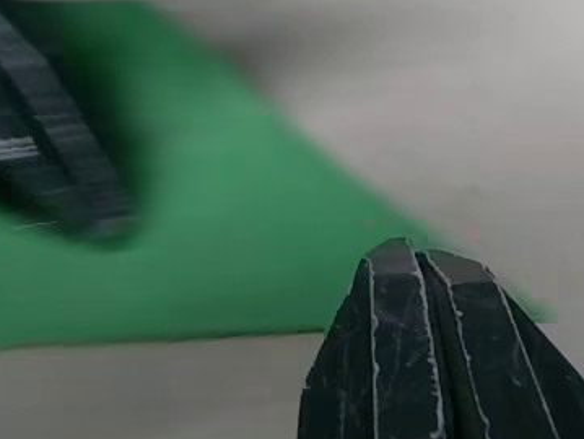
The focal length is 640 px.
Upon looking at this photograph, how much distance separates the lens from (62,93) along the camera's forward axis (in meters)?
0.103

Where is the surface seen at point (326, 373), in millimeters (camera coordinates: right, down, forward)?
(4, 16, 70)

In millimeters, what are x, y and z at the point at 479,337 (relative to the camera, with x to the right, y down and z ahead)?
(20, 13, 67)

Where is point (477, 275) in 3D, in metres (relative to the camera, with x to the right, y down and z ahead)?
(0.023, 0.007, 0.078)

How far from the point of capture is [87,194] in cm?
10.3

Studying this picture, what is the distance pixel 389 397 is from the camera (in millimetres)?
61

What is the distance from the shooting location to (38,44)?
10.2cm

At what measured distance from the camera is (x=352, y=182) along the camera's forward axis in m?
0.118

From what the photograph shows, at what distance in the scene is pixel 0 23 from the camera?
3.90 inches

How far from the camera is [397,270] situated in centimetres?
7.9

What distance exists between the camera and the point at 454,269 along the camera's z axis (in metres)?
0.079

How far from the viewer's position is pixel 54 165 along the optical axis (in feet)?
0.338
